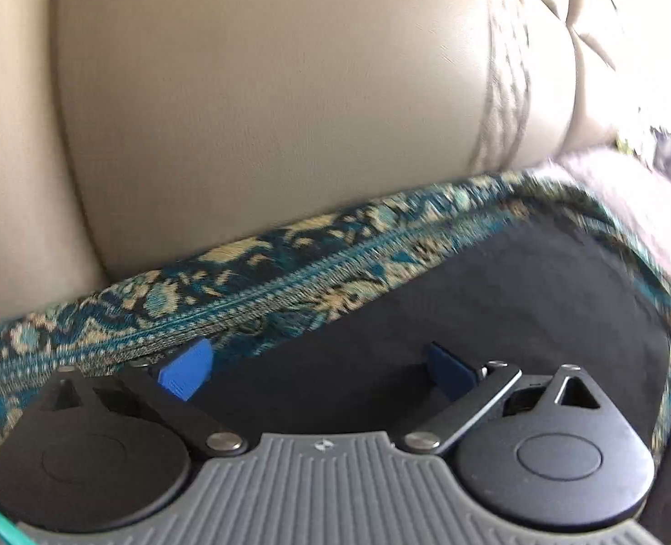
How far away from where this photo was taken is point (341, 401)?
0.141 meters

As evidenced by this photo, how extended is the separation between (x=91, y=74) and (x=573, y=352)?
284 mm

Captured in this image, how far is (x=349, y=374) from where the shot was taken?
0.150 m

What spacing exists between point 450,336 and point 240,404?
0.110 meters

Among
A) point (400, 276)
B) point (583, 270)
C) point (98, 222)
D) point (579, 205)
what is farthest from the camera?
point (579, 205)

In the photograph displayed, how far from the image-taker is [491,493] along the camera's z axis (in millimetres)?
42

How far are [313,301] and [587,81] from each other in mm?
529

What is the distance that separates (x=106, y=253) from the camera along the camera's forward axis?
0.125 metres

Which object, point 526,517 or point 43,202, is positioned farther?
point 43,202

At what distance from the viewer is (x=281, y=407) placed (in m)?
0.135

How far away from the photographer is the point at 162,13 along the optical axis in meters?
0.083

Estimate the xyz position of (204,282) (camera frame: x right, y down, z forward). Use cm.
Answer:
(-6.4, 0.5, 15.8)

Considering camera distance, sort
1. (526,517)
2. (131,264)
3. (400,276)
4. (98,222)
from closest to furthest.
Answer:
(526,517) → (98,222) → (131,264) → (400,276)

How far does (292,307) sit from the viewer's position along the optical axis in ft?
0.555

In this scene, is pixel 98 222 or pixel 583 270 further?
pixel 583 270

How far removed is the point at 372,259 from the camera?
19.1 centimetres

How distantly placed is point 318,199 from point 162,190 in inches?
3.38

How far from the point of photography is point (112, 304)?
136mm

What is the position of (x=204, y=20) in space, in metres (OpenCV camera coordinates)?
(-0.047, -0.091, 0.091)

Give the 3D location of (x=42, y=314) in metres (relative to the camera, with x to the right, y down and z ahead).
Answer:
(-0.122, 0.018, 0.102)

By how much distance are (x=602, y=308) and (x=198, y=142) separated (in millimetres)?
290

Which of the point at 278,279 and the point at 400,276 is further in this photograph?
the point at 400,276

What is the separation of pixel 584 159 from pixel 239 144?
0.669 m
